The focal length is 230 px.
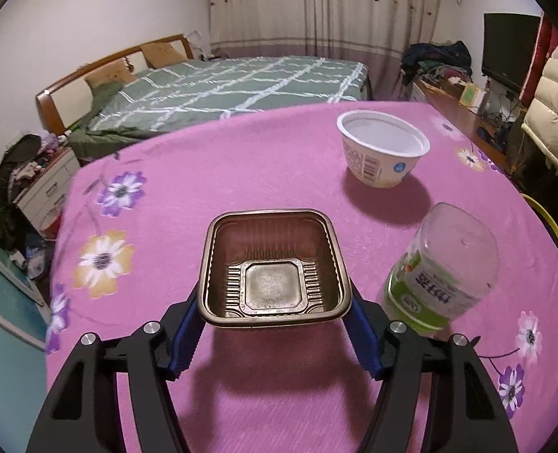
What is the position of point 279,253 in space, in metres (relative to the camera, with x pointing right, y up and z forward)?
(0.001, -0.015, 0.130)

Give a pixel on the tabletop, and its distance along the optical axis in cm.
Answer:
(206, 180), 20.7 cm

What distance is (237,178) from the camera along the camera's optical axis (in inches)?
8.16

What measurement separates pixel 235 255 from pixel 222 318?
0.047 meters

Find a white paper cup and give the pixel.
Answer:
[382, 150]

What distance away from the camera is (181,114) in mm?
842

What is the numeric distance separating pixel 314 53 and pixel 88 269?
121.51 inches

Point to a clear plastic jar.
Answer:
(443,278)

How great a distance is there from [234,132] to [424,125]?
0.951 feet

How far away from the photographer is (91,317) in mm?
119

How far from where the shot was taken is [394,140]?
0.205m

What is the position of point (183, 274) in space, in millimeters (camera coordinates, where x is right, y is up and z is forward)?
(-65, -33, 147)

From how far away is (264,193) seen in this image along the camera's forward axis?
195 mm

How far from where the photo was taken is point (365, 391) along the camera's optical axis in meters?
0.095

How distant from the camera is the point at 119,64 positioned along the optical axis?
1326 mm

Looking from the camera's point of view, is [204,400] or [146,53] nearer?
[204,400]

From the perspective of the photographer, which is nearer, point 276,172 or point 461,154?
point 276,172

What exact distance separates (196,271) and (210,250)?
53 mm

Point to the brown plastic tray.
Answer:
[275, 274]

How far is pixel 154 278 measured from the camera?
5.66 inches

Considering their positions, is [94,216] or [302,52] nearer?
[94,216]
